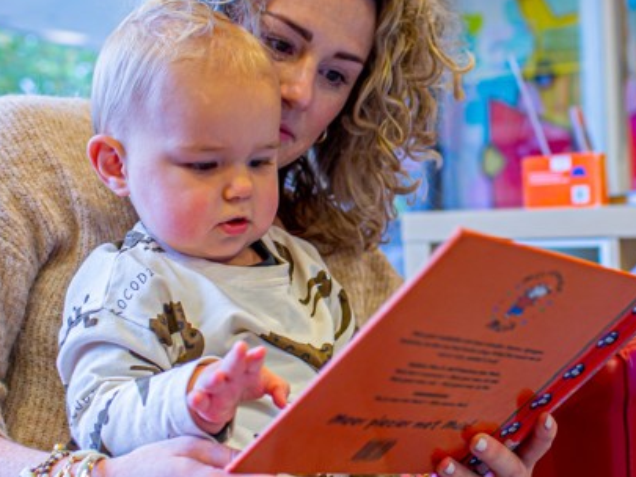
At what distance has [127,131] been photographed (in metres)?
1.01

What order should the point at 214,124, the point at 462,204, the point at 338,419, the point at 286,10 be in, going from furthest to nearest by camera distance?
the point at 462,204, the point at 286,10, the point at 214,124, the point at 338,419

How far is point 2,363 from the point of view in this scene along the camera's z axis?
1.04m

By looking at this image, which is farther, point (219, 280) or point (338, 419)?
point (219, 280)

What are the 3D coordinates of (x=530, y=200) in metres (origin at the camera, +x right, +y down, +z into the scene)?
(0.43, -0.08, 2.12)

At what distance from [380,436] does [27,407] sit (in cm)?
40

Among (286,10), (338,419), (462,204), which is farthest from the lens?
(462,204)

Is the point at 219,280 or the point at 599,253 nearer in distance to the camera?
the point at 219,280

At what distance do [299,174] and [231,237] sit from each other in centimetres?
37

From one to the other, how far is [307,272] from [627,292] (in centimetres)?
42

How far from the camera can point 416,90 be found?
134 cm

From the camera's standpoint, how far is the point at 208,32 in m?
1.01

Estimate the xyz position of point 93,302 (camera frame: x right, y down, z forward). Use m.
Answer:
(-0.20, 0.06, 0.94)

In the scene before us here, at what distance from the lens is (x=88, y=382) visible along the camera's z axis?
2.96ft

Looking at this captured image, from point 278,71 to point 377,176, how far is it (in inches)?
9.3

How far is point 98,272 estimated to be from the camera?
0.98m

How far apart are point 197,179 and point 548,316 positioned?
1.21 feet

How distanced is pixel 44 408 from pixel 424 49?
63 centimetres

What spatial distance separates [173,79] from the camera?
0.97 meters

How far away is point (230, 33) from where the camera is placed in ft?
3.37

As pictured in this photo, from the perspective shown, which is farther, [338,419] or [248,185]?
[248,185]

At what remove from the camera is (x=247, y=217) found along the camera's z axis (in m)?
1.01

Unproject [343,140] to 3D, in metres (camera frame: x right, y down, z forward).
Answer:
(0.03, -0.13, 1.36)
